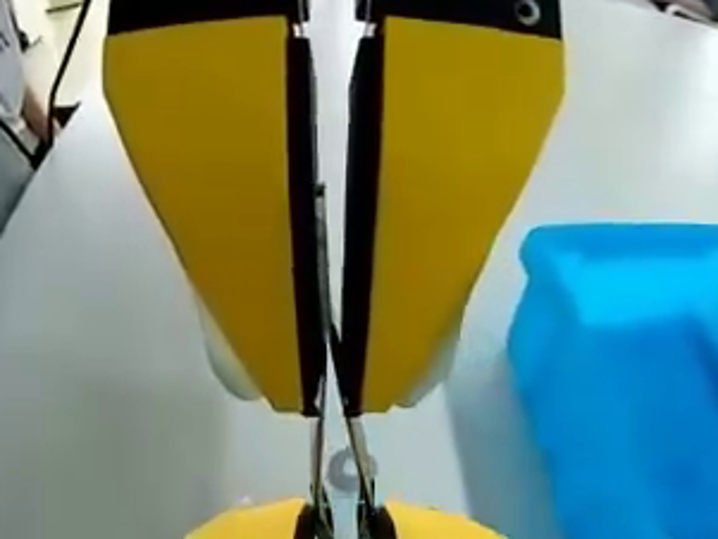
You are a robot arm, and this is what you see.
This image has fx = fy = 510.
Input: Which is more close to camera, the point at (120, 237) or the point at (459, 492)?
Output: The point at (459, 492).
Input: camera to the point at (177, 459) distance pls
Output: 15.3 cm.
Input: The point at (681, 530) and the point at (25, 382): which one is nearer to the camera?
Output: The point at (681, 530).
Input: How far apart are the point at (678, 253) and the point at (702, 13) in real space, point to point?
Output: 216.2 cm.
Input: Does the camera see the point at (678, 253) from a shorter distance than the point at (702, 13)? Return a boolean.
Output: True
Input: What is the Euclidean distance between the point at (459, 492) and the point at (177, 459)?
Output: 9.3 cm.
